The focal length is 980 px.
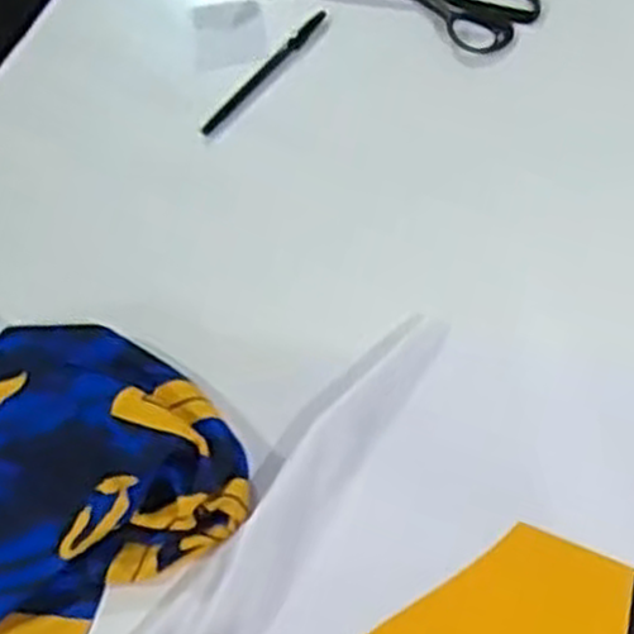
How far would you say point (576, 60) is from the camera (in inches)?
30.64

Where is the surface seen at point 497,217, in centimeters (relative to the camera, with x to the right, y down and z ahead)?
(13.7, -7.5, 73.3)

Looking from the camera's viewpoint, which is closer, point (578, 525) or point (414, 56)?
point (578, 525)

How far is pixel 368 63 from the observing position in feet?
2.581

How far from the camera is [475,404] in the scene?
63.3 centimetres

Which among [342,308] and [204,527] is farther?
[342,308]

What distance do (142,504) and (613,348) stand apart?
0.321 meters

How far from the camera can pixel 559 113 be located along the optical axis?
76.8 centimetres

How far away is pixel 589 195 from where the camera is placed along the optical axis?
746 millimetres

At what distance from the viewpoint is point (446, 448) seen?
0.622 meters

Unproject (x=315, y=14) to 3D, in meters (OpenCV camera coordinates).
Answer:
(0.001, -0.242, 0.818)

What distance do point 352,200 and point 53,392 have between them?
26.2 centimetres

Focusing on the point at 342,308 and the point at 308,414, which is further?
the point at 342,308

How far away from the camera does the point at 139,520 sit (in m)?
0.599

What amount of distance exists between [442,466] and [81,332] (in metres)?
0.257

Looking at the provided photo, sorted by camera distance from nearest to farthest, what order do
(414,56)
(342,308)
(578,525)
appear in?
(578,525) → (342,308) → (414,56)

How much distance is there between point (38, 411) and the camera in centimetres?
63.7

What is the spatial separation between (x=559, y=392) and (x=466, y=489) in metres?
0.091

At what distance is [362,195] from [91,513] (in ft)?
1.016

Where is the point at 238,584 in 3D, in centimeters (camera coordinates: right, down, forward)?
(-4.6, 15.8, 57.5)

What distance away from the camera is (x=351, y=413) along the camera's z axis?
627mm

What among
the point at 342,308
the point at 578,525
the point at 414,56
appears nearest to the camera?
the point at 578,525

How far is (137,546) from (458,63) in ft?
1.452
